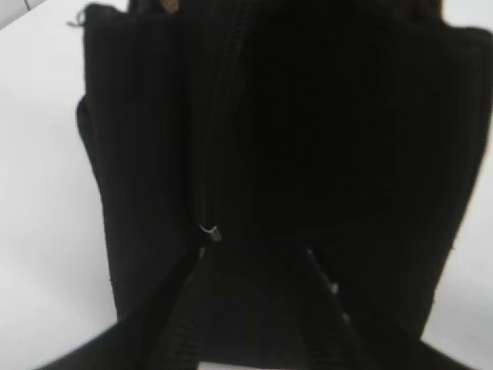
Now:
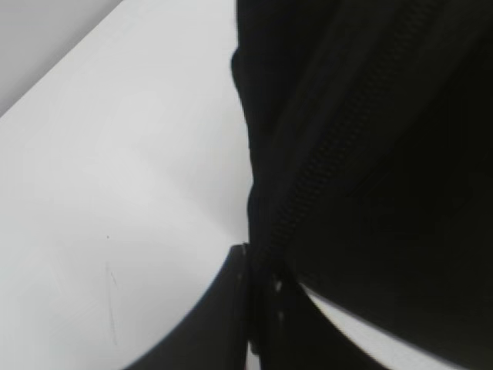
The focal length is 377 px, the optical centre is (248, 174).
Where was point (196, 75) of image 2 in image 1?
[10, 138]
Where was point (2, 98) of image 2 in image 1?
out of view
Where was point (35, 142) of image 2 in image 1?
out of view
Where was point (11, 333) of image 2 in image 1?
out of view
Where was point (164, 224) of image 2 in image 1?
out of view
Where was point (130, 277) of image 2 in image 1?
out of view
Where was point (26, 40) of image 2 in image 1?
out of view
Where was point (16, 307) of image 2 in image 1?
out of view
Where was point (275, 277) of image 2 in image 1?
on the gripper
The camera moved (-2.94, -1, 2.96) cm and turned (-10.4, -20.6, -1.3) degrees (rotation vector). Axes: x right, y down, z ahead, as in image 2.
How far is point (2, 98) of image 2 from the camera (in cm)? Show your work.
Same point in image 1: out of view, so can't triangulate
Depth ≈ 37.1 cm
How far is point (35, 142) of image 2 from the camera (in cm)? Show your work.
Same point in image 1: out of view, so can't triangulate
Depth ≈ 33.4 cm
